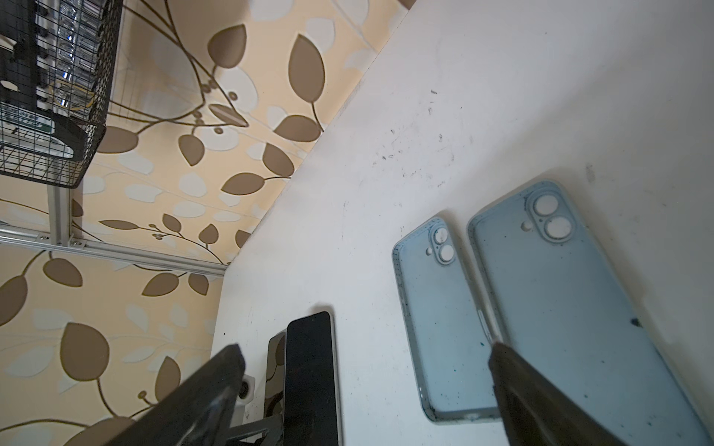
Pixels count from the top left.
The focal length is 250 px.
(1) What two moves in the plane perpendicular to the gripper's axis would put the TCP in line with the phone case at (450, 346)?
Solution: 70 mm right; 90 mm down
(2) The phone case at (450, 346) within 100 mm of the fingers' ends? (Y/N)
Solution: N
